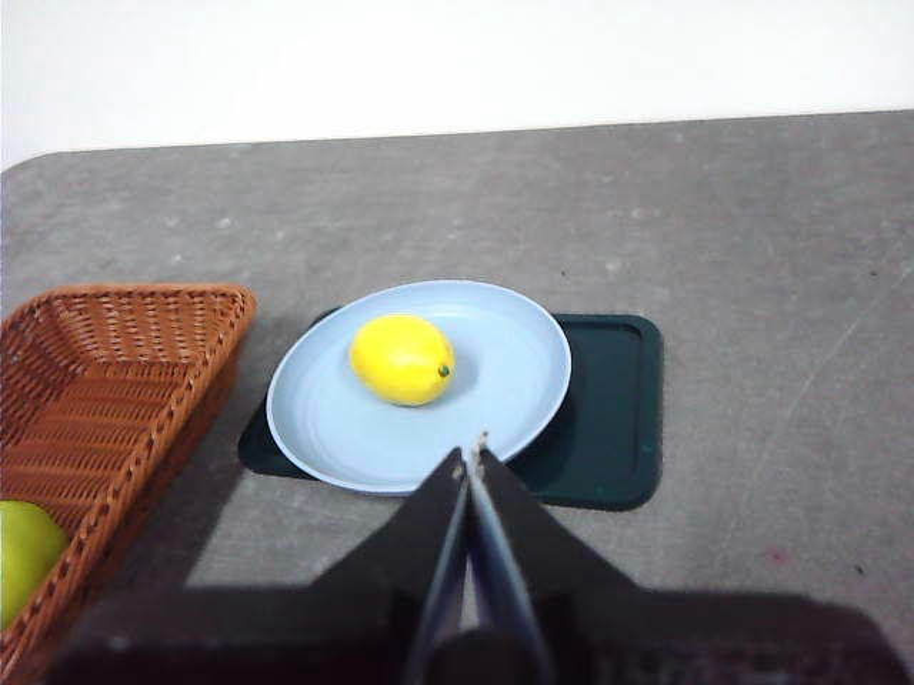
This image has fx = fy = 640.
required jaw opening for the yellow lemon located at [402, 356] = 6.5cm
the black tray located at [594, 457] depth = 37.5cm
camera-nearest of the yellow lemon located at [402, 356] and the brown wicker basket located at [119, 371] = the yellow lemon
